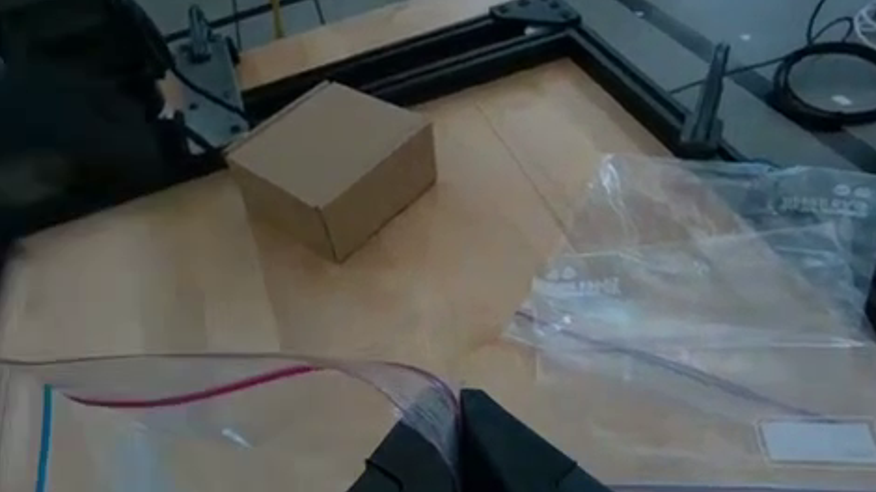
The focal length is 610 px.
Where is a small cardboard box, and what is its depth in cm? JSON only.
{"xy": [332, 166], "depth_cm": 39.6}
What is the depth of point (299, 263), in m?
0.42
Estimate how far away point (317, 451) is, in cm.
32.3
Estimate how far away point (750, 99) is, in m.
1.59
